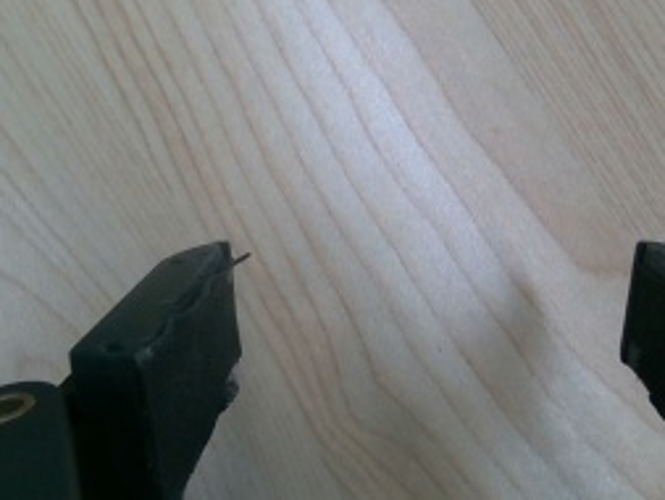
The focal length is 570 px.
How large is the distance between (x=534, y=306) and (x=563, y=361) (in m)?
0.014

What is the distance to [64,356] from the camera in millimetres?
130

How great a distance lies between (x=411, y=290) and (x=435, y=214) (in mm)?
19

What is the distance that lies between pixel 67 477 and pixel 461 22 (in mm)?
129

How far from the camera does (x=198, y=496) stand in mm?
126

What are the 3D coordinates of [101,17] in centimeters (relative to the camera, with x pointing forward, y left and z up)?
(14.2, 5.5, 5.6)

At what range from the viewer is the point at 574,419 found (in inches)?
5.00

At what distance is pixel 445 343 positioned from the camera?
0.130 meters

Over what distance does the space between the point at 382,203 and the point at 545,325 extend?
0.156ft

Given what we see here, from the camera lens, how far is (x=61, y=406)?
0.223ft

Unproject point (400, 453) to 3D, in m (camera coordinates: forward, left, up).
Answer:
(0.126, -0.015, -0.045)

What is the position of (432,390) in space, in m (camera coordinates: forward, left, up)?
(0.128, -0.023, -0.032)

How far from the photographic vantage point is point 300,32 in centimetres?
14.1

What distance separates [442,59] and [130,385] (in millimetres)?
109

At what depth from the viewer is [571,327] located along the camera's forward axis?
0.130 m

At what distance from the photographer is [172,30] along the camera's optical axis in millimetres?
141

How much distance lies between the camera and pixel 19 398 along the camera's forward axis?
2.74 inches
